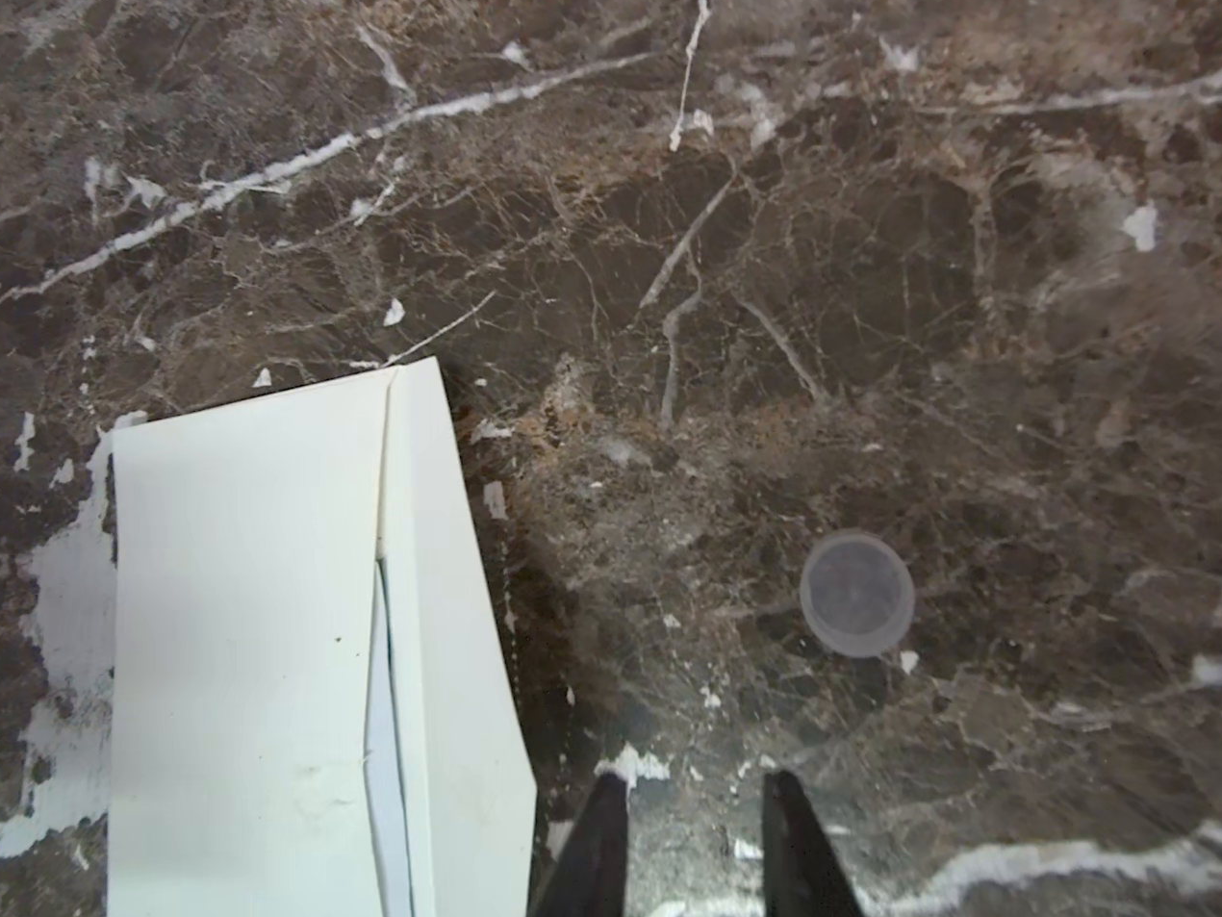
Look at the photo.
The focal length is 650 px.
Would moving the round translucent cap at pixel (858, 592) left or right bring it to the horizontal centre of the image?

Left

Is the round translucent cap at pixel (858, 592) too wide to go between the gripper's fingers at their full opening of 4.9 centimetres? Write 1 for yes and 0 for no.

0

